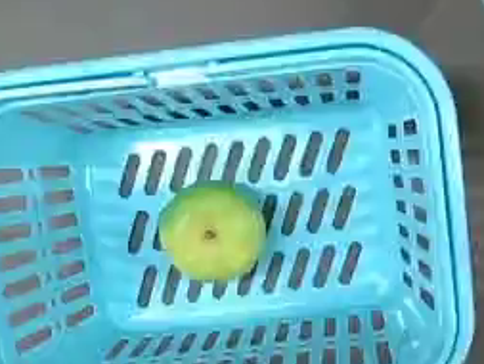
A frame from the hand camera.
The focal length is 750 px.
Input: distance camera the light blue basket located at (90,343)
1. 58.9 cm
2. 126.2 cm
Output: 1.
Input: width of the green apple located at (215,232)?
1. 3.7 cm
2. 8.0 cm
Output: 2.
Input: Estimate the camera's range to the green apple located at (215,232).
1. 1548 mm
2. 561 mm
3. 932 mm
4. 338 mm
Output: 2.
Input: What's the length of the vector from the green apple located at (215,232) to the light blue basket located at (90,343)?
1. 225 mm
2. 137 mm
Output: 2.
